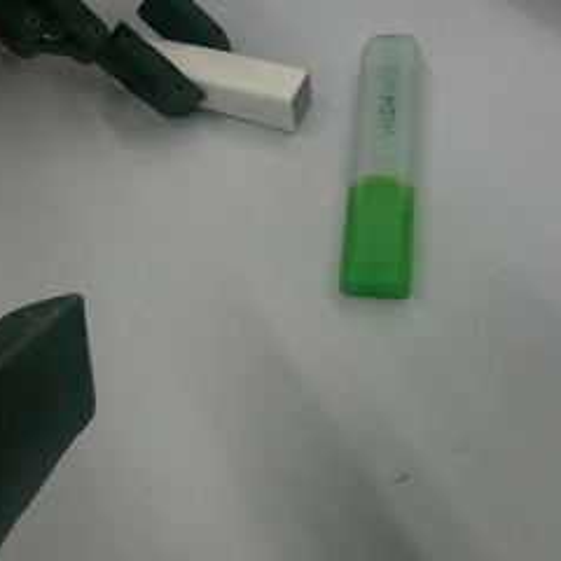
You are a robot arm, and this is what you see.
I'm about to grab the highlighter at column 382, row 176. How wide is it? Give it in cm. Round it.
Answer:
It measures about 2 cm.
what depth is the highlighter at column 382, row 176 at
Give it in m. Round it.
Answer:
0.18 m or so.
